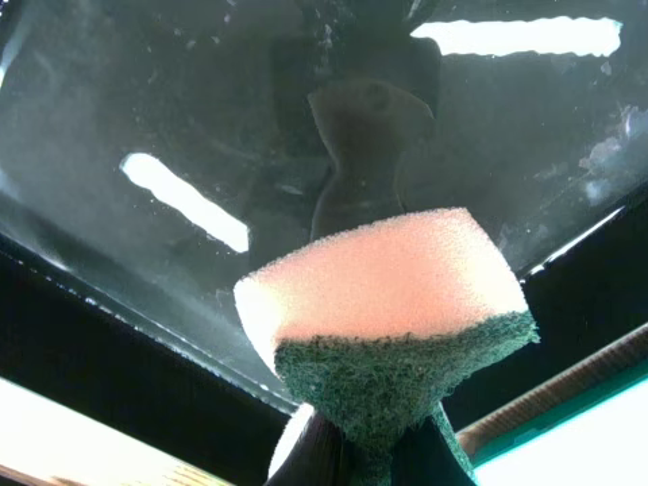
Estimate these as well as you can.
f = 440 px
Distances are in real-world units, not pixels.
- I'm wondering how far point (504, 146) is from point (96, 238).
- 14.2cm
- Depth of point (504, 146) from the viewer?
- 13.3cm
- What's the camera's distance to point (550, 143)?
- 13.1cm
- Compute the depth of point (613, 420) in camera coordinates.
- 19.4cm
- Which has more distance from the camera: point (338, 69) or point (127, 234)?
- point (127, 234)
